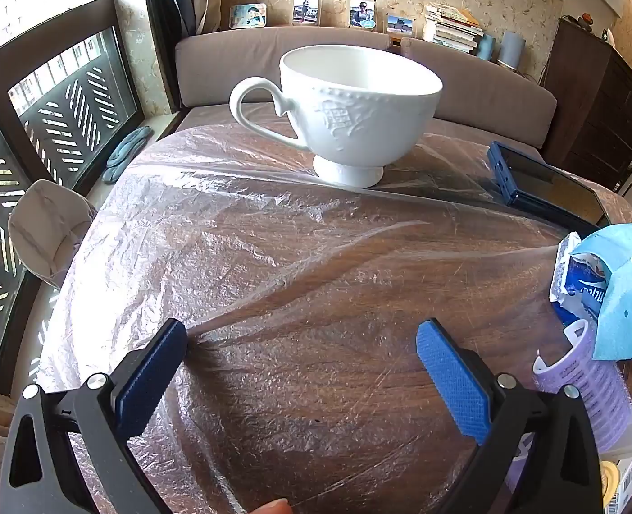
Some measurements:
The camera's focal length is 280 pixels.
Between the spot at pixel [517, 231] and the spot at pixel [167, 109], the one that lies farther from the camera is the spot at pixel [167, 109].
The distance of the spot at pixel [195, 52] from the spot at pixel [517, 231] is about 50.1 inches.
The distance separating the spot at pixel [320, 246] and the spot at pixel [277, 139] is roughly 2.3 inches.
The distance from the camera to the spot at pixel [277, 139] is 5.2 inches.
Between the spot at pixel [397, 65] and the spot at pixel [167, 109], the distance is 51.5 inches.
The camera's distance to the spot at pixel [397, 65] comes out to 5.0 inches.
